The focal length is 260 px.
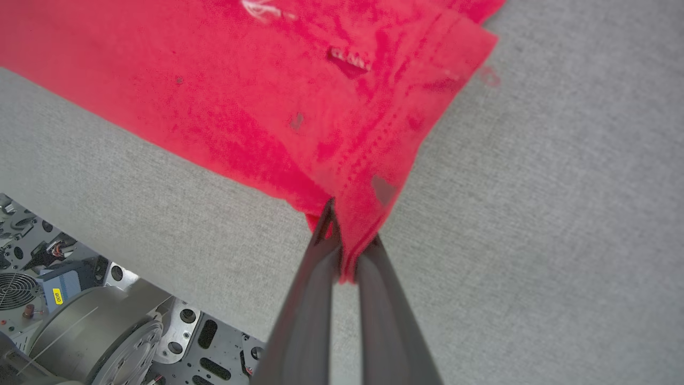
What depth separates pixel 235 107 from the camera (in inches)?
5.40

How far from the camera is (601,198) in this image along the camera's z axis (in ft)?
0.413

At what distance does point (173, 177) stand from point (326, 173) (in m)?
0.095

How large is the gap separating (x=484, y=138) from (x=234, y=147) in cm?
12.9

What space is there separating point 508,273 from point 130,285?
20.81 inches

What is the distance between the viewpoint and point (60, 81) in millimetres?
151

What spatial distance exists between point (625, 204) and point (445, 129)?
100 millimetres

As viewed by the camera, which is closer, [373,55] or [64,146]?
[373,55]

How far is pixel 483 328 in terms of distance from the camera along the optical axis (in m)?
0.149

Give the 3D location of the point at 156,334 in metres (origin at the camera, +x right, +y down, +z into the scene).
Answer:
(-0.286, 0.226, 0.393)

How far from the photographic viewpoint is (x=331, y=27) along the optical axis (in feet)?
0.405

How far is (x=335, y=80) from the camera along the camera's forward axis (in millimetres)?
128

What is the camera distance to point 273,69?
0.429ft

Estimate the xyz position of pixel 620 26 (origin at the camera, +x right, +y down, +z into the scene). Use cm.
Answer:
(13.0, -7.6, 11.2)

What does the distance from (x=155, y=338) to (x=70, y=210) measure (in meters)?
0.324

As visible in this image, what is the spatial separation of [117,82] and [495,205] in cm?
21.9

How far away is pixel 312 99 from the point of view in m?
0.130

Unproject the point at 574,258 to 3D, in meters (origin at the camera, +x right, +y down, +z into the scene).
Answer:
(0.124, 0.037, 0.133)

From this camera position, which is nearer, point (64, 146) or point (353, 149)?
point (353, 149)

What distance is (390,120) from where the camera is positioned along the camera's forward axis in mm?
126

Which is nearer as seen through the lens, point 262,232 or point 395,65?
point 395,65
